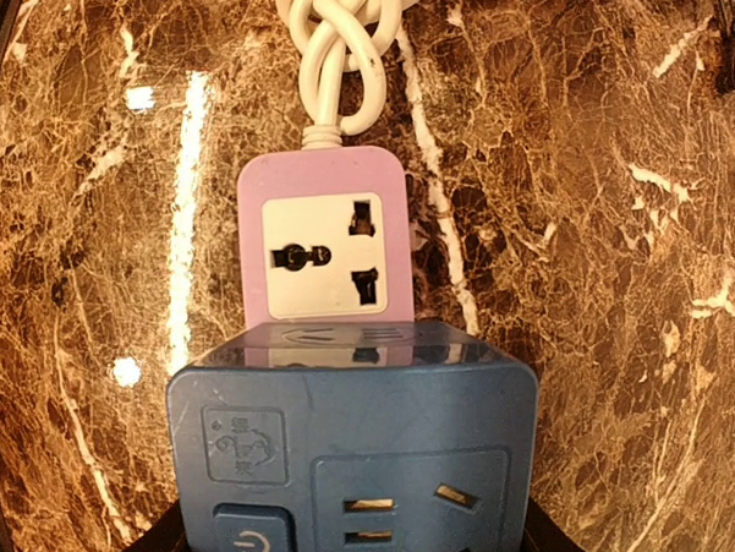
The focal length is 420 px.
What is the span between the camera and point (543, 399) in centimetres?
14.7

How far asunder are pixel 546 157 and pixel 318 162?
8.7 centimetres

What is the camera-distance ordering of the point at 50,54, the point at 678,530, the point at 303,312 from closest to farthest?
the point at 303,312
the point at 50,54
the point at 678,530

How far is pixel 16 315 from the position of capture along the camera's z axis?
0.14 meters

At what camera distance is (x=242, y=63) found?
0.447 ft

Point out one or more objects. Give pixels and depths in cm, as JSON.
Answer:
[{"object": "strip", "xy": [324, 253], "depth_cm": 11.0}, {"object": "cube", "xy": [356, 451], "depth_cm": 5.4}]

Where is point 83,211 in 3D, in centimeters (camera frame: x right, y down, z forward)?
(-11.1, -2.5, 13.7)

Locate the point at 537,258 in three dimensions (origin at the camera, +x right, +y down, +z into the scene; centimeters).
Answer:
(6.2, -0.6, 14.4)

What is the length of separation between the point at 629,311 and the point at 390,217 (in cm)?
11.0

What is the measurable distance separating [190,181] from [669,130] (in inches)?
7.80

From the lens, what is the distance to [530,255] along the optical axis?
0.14 metres

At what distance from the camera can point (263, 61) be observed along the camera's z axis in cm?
13.7

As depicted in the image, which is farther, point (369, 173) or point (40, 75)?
point (40, 75)

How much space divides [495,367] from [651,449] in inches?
6.44

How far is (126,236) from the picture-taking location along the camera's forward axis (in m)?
0.14

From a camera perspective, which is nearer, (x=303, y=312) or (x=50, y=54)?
(x=303, y=312)

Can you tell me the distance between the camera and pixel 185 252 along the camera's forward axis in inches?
5.48

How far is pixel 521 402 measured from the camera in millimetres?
54
